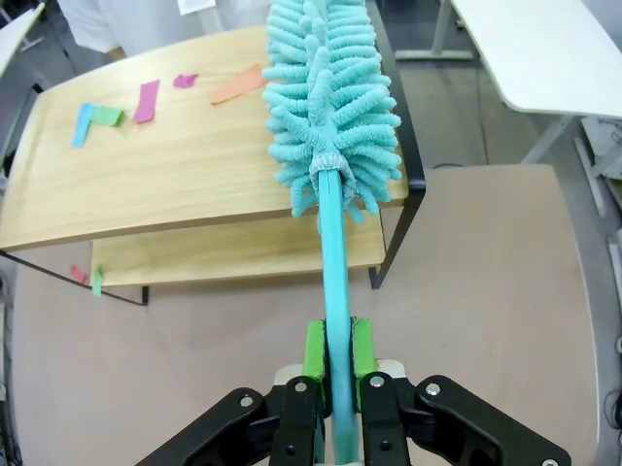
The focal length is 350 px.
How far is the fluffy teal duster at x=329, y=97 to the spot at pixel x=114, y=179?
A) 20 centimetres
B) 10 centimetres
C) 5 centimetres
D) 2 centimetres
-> A
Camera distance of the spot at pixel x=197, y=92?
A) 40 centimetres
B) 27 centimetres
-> B
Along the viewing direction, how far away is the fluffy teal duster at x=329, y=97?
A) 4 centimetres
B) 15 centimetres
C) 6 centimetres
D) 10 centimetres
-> B
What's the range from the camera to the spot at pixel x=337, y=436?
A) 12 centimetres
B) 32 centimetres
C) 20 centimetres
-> A
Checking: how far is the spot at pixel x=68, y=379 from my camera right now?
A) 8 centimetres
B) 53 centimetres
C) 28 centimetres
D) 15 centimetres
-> B
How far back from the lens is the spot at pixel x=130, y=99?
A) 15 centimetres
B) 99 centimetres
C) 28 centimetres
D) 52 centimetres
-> C
